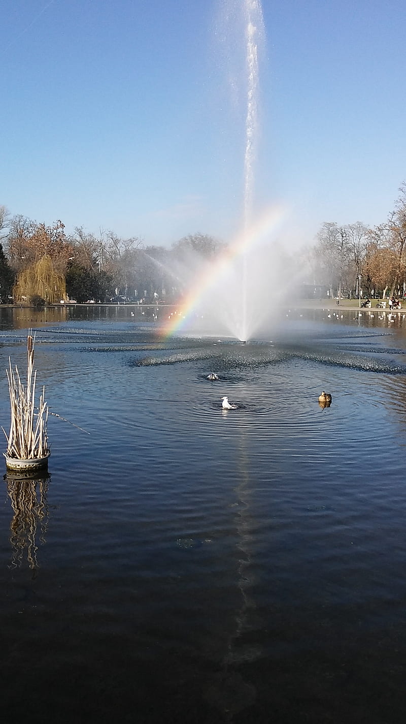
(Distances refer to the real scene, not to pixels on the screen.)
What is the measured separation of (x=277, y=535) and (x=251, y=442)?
16.1 feet

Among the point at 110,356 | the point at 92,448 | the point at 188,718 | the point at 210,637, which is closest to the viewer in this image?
the point at 188,718

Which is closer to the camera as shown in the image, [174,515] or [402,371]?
[174,515]

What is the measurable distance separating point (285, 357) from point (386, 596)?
23.5 m

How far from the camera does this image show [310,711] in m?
5.19

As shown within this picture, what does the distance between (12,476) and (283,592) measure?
5.74 m

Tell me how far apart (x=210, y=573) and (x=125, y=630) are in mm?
1497

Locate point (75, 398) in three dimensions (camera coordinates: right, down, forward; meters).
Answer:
(-3.69, 1.04, 18.78)

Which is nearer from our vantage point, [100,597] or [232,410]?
[100,597]

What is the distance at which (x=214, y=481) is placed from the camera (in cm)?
1086

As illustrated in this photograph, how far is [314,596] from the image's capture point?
698 centimetres

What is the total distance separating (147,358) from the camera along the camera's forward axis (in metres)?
29.6

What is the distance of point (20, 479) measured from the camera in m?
10.9

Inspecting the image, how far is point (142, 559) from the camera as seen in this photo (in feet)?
25.6

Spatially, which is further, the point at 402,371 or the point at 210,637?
the point at 402,371

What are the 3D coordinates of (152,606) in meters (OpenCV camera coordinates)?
(-0.52, 2.53, 6.71)

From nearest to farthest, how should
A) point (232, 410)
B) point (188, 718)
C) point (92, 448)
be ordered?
point (188, 718)
point (92, 448)
point (232, 410)

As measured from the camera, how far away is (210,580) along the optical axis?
7.31 meters

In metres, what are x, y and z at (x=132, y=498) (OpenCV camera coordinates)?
(-1.08, 2.10, 9.95)

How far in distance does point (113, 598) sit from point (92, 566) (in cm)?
83

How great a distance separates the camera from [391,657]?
5887mm

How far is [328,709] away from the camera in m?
5.22

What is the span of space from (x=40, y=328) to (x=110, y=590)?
4523 centimetres
